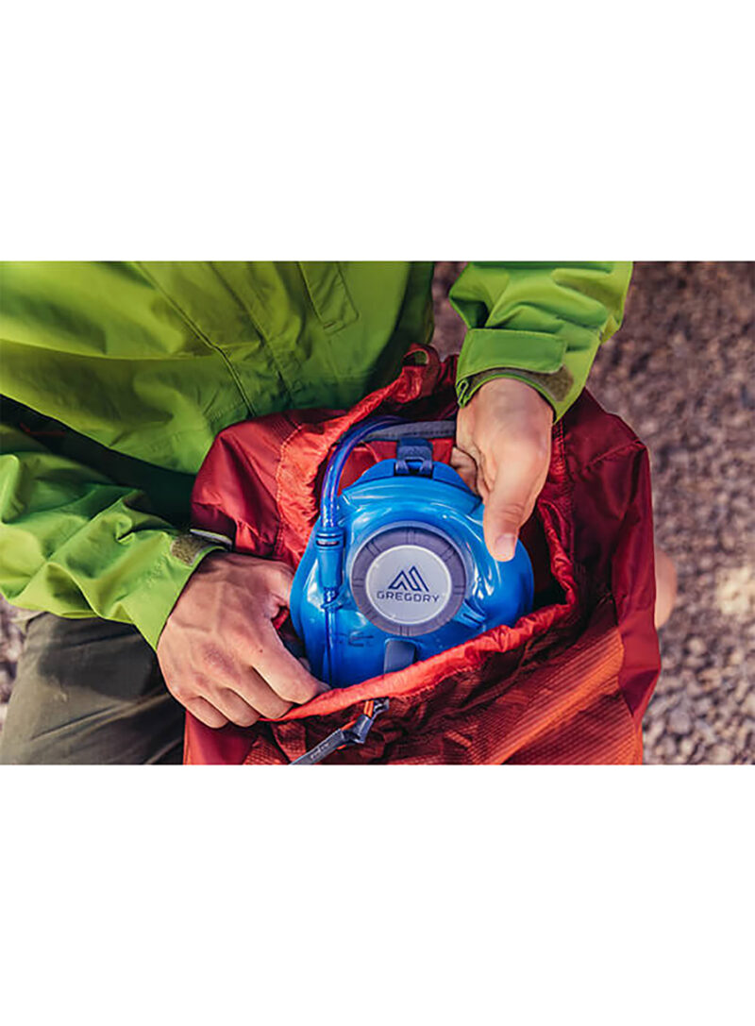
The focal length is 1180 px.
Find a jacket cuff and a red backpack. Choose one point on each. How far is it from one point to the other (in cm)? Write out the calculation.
Jacket cuff: at (516, 364), depth ≈ 95.6 cm
Red backpack: at (493, 671), depth ≈ 99.2 cm
Difference across the image ≈ 25.3 cm
Depth difference = 99.2 − 95.6 = 3.6 cm
Total distance = √(difference across the image² + depth difference²) = √(25.3² + 3.6²) = 25.6 cm
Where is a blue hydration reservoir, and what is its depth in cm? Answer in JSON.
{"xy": [399, 562], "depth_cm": 93.9}
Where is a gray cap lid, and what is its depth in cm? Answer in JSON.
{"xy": [409, 580], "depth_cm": 94.2}
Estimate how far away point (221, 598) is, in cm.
100.5
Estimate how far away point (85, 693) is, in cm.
117.4
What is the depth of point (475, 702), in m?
0.982
